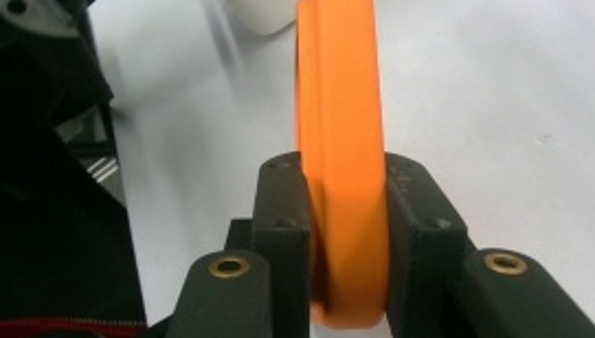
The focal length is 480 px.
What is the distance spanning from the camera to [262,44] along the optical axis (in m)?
0.363

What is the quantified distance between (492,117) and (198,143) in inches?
7.83

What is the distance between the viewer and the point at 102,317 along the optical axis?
33.2 centimetres

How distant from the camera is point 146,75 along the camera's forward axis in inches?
16.42

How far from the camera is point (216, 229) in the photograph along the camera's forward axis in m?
0.303

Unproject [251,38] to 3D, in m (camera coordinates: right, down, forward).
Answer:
(-0.035, -0.099, 0.372)

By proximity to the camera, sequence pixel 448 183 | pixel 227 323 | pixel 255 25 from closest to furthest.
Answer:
pixel 227 323
pixel 448 183
pixel 255 25

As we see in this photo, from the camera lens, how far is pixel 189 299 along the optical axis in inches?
2.65

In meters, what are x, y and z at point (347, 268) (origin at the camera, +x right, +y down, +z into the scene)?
(0.010, 0.019, 0.089)

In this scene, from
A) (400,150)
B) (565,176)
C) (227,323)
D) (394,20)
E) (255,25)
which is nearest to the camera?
(227,323)

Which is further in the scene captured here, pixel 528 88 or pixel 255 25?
pixel 255 25

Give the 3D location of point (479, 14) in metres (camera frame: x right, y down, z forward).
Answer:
(0.107, -0.090, 0.284)

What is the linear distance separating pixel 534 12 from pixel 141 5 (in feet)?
1.169

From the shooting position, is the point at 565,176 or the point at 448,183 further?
the point at 448,183

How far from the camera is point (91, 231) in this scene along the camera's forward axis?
1.321ft

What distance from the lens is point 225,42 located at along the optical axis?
1.264 ft

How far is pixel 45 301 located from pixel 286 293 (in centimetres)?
31.3

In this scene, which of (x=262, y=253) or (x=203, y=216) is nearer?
(x=262, y=253)

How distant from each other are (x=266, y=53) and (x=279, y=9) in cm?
3.3

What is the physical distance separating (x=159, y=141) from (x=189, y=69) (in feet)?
0.217

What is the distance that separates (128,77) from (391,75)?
0.812ft

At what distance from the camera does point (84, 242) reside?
15.19 inches

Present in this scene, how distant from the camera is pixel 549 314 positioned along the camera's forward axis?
62 mm
